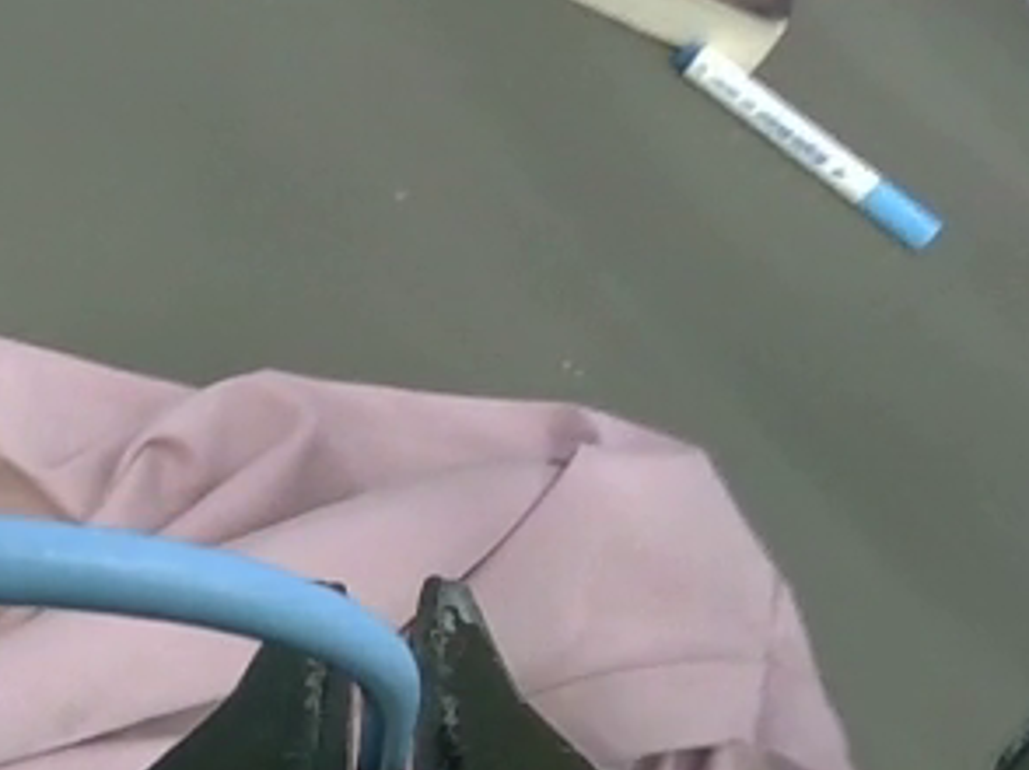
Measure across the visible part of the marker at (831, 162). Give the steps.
Physical size ≈ 12.4 cm
Opposite edges: (682, 49), (933, 240)
Size in pixels = √((933 − 682)² + (240 − 49)²) = 315 px
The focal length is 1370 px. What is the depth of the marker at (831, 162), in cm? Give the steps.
Depth = focal length × physical size ÷ size in pixels = 1370 × 12.4 ÷ 315 = 53.9 cm
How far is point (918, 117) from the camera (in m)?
0.576
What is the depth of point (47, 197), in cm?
44.4
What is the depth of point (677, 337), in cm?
48.6
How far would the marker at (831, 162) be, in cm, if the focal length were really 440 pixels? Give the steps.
Depth = focal length × physical size ÷ size in pixels = 440 × 12.4 ÷ 315 = 17.3 cm
